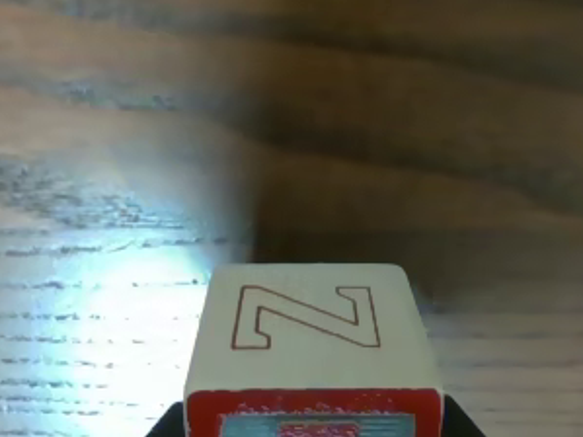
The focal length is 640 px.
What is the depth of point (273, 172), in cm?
10.7
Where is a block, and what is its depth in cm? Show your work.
Position in the image: (314, 385)
Opposite edges: (186, 417), (441, 417)
Size in pixels = 441 - 186 = 255 px
Actual size ~ 3.0 cm
Depth = focal length * actual size / size in pixels = 640 * 3.0 / 255 = 7.5 cm
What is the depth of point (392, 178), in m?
0.107
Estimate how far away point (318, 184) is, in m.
0.108
